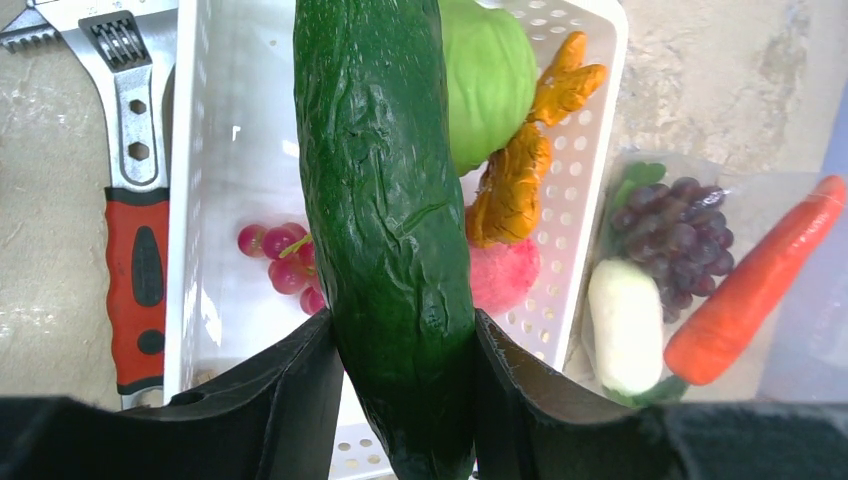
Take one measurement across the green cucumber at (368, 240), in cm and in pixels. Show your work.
Physical span ~ 3.9 cm
Edge pixels: (316, 247), (463, 229)
Apparent span = sqrt((463 - 316)**2 + (247 - 229)**2) = 148 px
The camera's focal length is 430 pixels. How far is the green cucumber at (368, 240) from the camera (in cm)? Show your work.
Distance = focal length * physical span / apparent span = 430 * 3.9 / 148 = 11.3 cm
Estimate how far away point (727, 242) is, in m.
0.32
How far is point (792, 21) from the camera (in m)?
0.44
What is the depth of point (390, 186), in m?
0.10
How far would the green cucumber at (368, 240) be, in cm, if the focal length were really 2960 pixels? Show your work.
Distance = focal length * physical span / apparent span = 2960 * 3.9 / 148 = 78.0 cm
